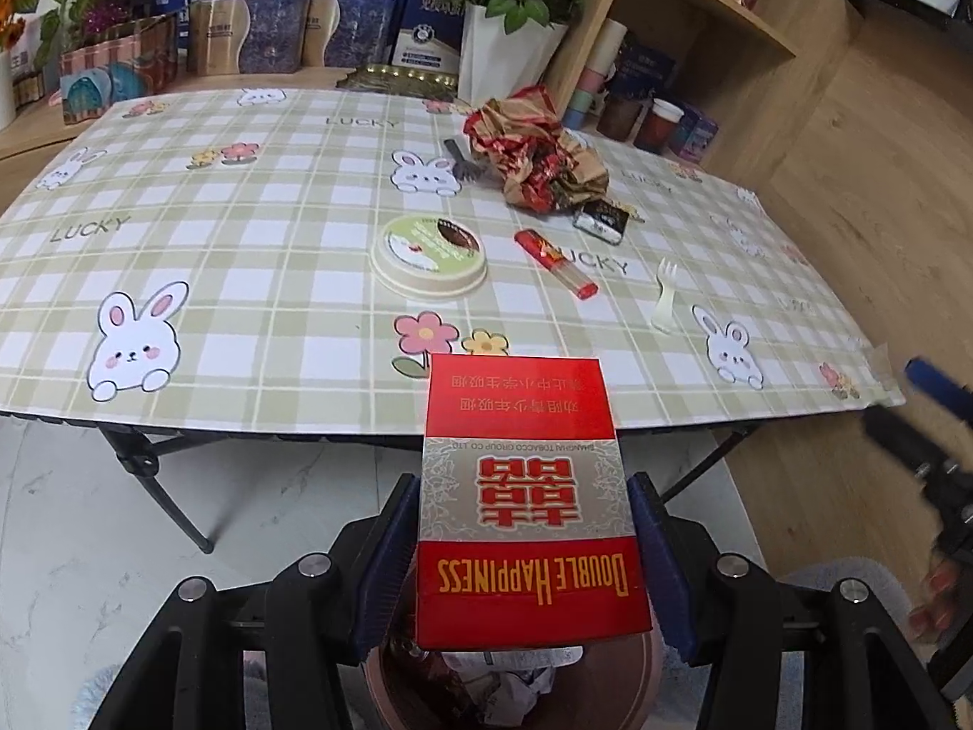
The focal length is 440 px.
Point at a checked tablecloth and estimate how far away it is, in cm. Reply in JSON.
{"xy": [239, 293], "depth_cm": 24.8}
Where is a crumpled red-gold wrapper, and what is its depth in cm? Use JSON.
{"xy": [539, 157], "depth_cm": 38.5}
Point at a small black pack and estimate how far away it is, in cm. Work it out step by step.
Location: (601, 223)
Edges: (578, 208), (625, 230)
Apparent size = sqrt((625 - 578)^2 + (230 - 208)^2) = 52 px
Physical size ≈ 5.3 cm
Distance = focal length * physical size / apparent size = 440 * 5.3 / 52 = 44.8 cm
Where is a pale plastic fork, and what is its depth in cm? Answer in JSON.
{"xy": [666, 303], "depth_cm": 39.4}
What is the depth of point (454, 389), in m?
0.13
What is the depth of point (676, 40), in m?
0.84
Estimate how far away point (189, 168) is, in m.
0.31
